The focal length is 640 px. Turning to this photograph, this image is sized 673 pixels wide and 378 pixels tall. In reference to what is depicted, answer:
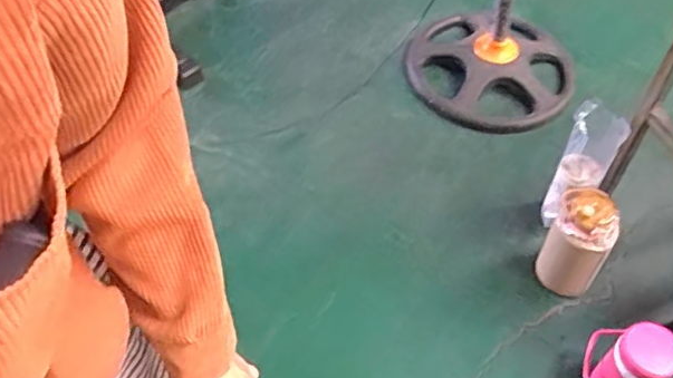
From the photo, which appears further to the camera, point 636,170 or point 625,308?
point 636,170

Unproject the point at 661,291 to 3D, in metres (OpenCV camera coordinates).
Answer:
(0.748, 0.238, 1.404)

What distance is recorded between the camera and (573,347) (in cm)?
130.7

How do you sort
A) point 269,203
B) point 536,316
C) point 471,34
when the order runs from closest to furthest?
point 536,316 < point 269,203 < point 471,34

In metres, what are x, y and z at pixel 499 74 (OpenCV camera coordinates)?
(0.460, -0.325, 1.768)

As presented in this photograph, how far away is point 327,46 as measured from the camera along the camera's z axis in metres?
2.04

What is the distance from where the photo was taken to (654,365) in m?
1.09

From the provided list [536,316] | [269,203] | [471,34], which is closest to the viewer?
[536,316]

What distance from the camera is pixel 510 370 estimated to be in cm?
129.1

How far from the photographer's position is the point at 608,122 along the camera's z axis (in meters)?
1.37

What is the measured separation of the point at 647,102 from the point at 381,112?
0.70 m

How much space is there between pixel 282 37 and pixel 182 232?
168.6 cm

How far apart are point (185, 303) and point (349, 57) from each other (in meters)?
1.56

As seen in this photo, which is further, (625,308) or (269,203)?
(269,203)

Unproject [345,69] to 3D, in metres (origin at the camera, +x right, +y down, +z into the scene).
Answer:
(0.029, -0.360, 1.937)

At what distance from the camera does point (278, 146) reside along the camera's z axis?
5.562ft

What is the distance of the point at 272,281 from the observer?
4.845ft

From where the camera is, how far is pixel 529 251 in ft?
4.82

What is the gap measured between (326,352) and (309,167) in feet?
1.61

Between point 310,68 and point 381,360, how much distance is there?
3.176 feet

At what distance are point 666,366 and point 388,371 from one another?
21.16 inches

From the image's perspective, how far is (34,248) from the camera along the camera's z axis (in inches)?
11.29
